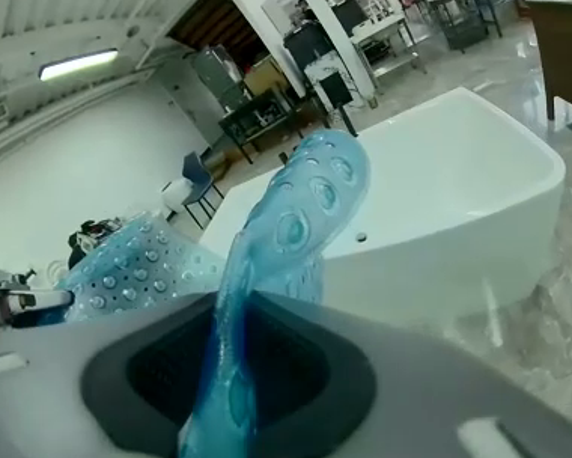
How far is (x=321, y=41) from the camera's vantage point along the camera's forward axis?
2.740 meters

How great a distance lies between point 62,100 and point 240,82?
2973mm

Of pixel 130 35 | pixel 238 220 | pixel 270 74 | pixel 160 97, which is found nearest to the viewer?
pixel 238 220

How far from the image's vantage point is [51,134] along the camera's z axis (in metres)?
2.094

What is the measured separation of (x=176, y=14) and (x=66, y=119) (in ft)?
8.228

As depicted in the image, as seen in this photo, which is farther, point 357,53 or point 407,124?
point 357,53

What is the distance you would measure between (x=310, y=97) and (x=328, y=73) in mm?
852

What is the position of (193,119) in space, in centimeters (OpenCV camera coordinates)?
(-226.1, -270.1, 492.6)

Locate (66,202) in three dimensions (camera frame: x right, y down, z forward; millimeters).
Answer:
(-3037, -233, 2304)

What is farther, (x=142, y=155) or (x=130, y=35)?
(x=142, y=155)

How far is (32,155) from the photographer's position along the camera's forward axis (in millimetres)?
1845

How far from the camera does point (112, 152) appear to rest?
3008mm

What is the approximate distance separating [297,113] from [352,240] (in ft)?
10.405

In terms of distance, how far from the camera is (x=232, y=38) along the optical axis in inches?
139.76

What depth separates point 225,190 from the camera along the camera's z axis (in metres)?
3.432

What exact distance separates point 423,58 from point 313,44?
67.98 inches

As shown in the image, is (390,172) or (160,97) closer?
(390,172)

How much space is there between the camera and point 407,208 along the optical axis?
72.3 centimetres

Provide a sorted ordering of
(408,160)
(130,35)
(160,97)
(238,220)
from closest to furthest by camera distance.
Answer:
1. (408,160)
2. (238,220)
3. (130,35)
4. (160,97)

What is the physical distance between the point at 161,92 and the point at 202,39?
164.9cm

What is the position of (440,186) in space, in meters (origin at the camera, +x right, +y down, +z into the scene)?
(0.508, -0.119, 0.700)

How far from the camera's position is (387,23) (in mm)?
2120

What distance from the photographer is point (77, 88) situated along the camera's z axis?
2299mm
